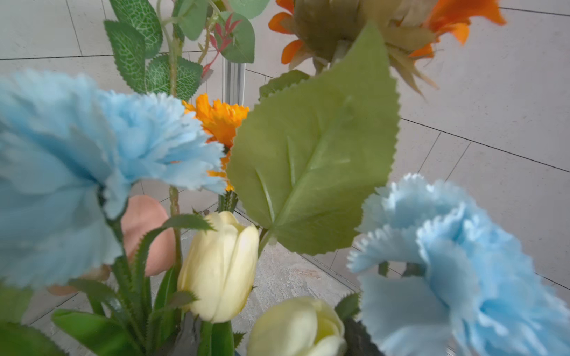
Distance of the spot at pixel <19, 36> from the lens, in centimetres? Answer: 23.2 centimetres
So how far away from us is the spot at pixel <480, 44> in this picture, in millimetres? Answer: 296 millimetres
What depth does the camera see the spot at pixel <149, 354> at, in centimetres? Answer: 8.8 centimetres
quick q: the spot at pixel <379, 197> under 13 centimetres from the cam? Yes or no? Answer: yes
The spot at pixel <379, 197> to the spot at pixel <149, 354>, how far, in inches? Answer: 4.2 inches
